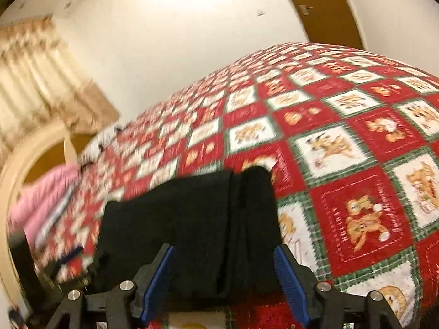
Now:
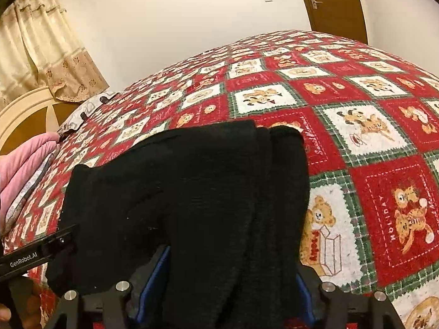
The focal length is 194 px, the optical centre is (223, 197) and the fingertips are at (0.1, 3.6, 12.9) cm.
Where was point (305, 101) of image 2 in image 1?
[283, 133]
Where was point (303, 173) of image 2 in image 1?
[269, 200]
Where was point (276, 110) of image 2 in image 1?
[258, 146]
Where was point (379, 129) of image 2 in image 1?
[341, 150]
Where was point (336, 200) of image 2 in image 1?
[297, 214]
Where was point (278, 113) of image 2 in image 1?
[259, 148]
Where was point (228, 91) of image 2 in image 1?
[224, 127]
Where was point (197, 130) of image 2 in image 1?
[197, 174]
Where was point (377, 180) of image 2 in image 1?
[332, 195]
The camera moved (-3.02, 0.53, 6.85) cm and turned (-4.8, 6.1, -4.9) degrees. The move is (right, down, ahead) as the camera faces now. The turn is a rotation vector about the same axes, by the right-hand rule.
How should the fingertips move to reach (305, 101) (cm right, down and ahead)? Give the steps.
In image 1: (283, 133)
Lens distortion: too large to triangulate
Estimated depth ≈ 19.9 cm
Right of the camera ≈ 10.0 cm
Down from the camera ≈ -11.8 cm
Offset = (right, down, depth) − fingertips = (10.0, -11.8, 19.9) − (0.1, 3.6, 12.9) = (9.9, -15.4, 7.0) cm
Between the fingers? no
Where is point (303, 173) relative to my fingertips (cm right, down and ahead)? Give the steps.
In image 1: (269, 200)
Lens distortion: small
Without the rotation = (269, 200) rotated by (4.8, -6.1, 4.9) degrees = (248, 187)
Parallax in x = 248 − 303 = -55 px
Pixels from centre = 248 − 223 = 25 px
Depth = (focal length × move right − pixels from centre × move ahead) ÷ parallax = (194 × (-3.02) − 25 × 6.85) ÷ (-55) = (-585.88 − 171.25) ÷ (-55) = -757.13 ÷ (-55) = 13.8 cm
Right of the camera ≈ 6.1 cm
Down from the camera ≈ -1.9 cm
Offset = (right, down, depth) − fingertips = (6.1, -1.9, 13.8) − (0.1, 3.6, 12.9) = (6.0, -5.5, 0.9) cm
Between the fingers? no
